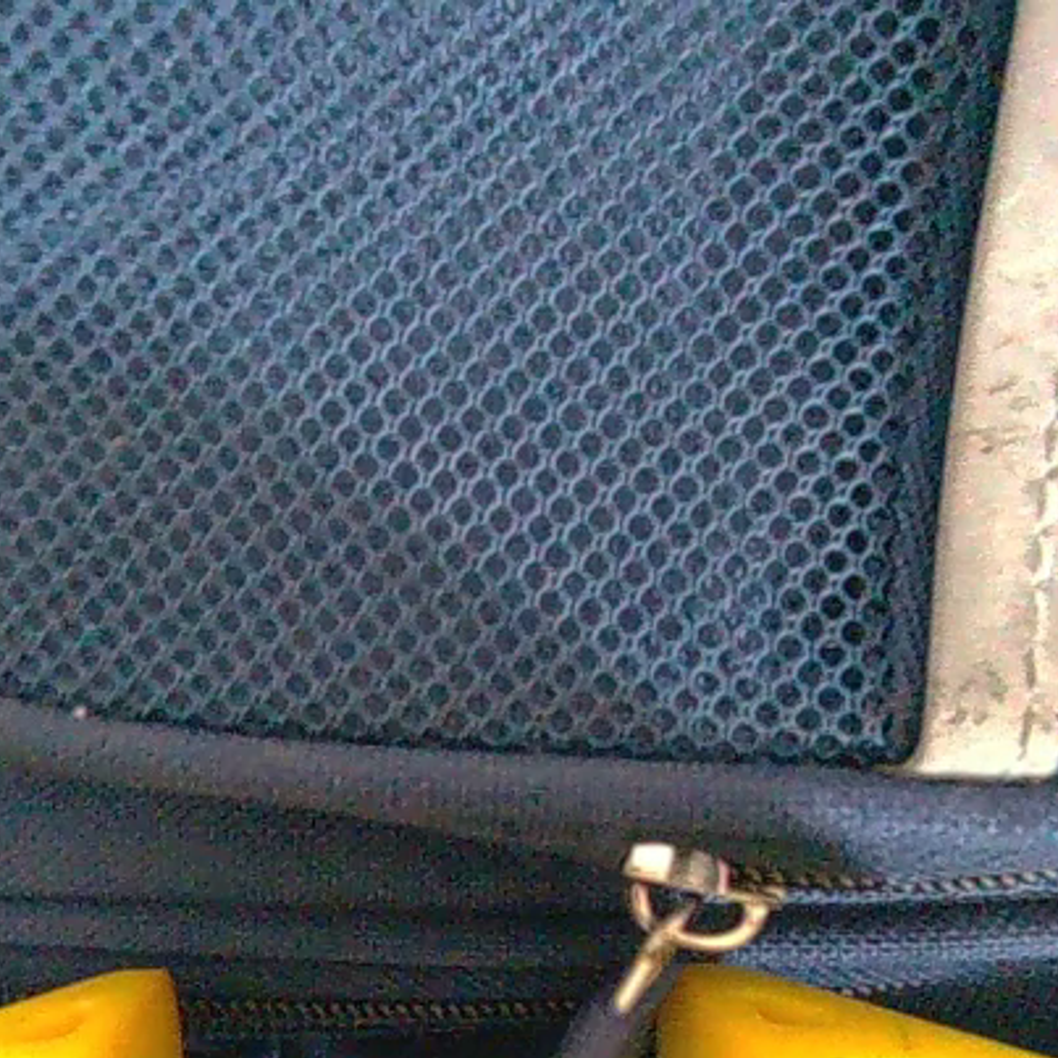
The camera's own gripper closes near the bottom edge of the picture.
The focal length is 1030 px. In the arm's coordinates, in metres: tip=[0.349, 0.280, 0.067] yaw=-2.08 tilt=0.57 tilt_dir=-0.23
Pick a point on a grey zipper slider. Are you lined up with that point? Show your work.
Grey zipper slider: at (599, 1051)
Spot straight below the gripper: (426, 1017)
Gap right in the image: about 0.016 m
Gap up in the image: about 0.000 m
Image right, in the arm's axes = (cos(yaw), sin(yaw)) = (cos(-2.08), sin(-2.08)) = (-0.487, -0.873)
Image up, in the arm's axes = (-sin(yaw), cos(yaw)) = (0.873, -0.487)
Move = gap right * image right + gap up * image up = 0.016 * (-0.487, -0.873) + 0.000 * (0.873, -0.487) = (-0.008, -0.014) m
Target = tip + move = (0.349, 0.280) + (-0.008, -0.014) = (0.341, 0.266) m
Length of the move = sqrt((-0.008)^2 + (-0.014)^2) = 0.016 m
Lined up (within 0.02 m)? 0.016 < 0.02, so yes
